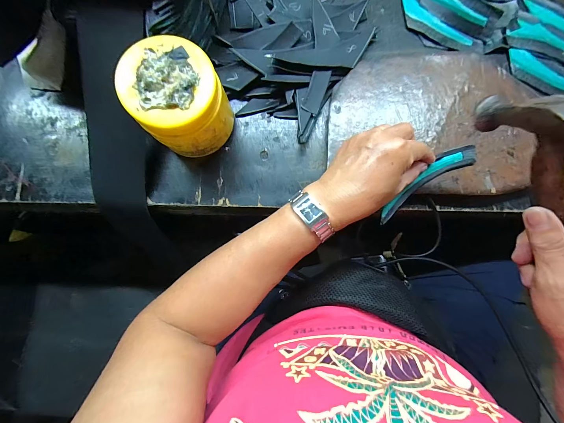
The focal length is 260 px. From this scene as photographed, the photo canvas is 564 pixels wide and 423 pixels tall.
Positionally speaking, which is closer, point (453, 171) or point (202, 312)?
point (202, 312)

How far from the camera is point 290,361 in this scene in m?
0.21

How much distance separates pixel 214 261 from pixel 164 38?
0.724ft

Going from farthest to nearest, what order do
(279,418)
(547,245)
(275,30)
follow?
(275,30) > (547,245) > (279,418)

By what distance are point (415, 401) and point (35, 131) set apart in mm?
508

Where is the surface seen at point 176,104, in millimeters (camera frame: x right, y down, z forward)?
(-98, -99, 241)

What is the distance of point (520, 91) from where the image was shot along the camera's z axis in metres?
0.31

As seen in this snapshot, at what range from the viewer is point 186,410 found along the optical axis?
7.37 inches

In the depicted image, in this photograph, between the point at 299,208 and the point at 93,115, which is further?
the point at 93,115

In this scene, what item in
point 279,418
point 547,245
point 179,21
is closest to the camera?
point 279,418

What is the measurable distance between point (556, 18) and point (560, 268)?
34.4cm

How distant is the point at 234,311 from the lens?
25.5 cm

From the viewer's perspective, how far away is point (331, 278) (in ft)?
1.09

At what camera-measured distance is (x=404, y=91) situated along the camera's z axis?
316 mm

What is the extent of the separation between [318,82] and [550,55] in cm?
29.3

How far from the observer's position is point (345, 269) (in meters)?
0.34

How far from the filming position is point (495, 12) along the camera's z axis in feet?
1.04

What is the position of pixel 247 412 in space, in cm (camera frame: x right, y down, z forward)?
(-2.3, 13.1, 17.0)

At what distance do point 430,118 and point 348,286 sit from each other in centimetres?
22.5

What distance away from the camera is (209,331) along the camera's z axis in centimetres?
25.0

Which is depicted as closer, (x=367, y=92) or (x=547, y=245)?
(x=547, y=245)

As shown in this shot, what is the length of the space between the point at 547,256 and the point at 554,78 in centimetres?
27.3

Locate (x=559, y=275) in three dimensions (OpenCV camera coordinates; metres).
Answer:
(0.208, 0.048, 0.194)
